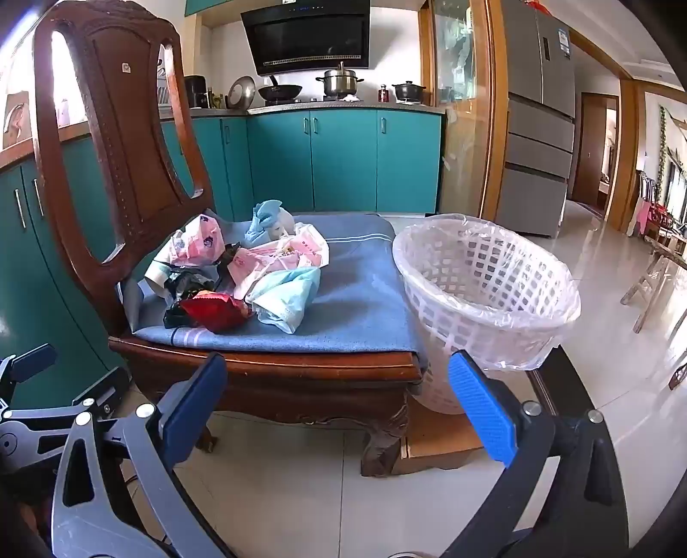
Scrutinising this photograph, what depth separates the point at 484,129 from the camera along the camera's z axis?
931 mm

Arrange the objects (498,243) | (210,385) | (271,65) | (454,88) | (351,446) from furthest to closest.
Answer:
1. (271,65)
2. (454,88)
3. (351,446)
4. (498,243)
5. (210,385)

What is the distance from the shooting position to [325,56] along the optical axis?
1472 mm

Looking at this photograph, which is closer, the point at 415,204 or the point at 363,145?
the point at 363,145

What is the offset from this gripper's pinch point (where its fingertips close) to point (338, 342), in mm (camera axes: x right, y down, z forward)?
(-3, 28, 130)

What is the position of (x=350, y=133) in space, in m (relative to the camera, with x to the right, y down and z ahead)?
(0.062, -0.898, 1.469)

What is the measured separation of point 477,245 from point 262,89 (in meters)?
1.781

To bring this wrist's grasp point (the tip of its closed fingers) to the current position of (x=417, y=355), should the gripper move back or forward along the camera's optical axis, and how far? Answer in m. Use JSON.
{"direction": "forward", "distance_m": 0.129}

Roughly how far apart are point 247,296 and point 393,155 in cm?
154.6

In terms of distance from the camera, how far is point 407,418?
11.37 inches

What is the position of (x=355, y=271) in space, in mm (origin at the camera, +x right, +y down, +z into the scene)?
(21, -9, 377)

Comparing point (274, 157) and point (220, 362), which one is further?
point (274, 157)

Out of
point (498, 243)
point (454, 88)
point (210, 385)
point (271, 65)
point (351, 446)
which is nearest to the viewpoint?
point (210, 385)

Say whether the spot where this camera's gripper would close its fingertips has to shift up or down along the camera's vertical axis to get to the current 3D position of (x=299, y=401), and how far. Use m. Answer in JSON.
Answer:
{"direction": "down", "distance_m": 0.102}

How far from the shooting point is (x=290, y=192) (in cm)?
169.4

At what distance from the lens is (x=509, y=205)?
1.474 metres

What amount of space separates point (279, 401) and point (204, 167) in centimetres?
53.5

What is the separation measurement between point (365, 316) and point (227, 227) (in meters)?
0.423

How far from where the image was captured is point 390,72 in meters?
1.584

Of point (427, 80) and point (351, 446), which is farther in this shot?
point (427, 80)

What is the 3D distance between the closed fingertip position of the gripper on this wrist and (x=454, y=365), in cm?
5.5

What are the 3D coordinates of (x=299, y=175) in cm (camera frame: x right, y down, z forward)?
(-26.3, -67.4, 162.5)

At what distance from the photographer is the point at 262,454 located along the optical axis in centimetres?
50.6

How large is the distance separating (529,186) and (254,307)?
1876 mm

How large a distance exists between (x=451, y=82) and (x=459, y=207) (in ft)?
2.795

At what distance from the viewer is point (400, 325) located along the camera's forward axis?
281 millimetres

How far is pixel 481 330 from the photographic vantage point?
24.0 cm
